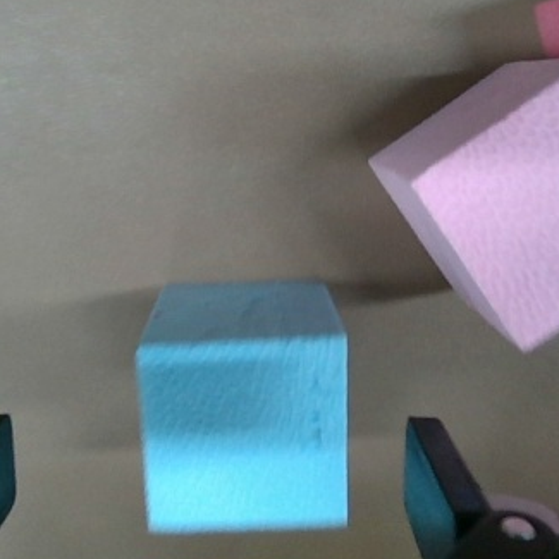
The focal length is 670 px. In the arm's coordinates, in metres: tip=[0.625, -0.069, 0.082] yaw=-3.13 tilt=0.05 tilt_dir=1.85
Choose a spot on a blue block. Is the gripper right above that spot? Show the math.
Blue block: pixel (239, 363)
Where the gripper would land: (213, 423)
Offset right in the image: about 0.007 m
Offset up in the image: about 0.017 m
Image right, in the arm's axes = (cos(yaw), sin(yaw)) = (cos(-3.13), sin(-3.13)) = (-1.000, -0.012)
Image up, in the arm's axes = (-sin(yaw), cos(yaw)) = (0.012, -1.000)
Move = offset right * image right + offset up * image up = 0.007 * (-1.000, -0.012) + 0.017 * (0.012, -1.000) = (-0.007, -0.017) m
Target = tip + move = (0.625, -0.069) + (-0.007, -0.017) = (0.618, -0.086) m
Length of the move = sqrt((-0.007)^2 + (-0.017)^2) = 0.018 m
Lined up (within 0.02 m)? 0.018 < 0.02, so yes
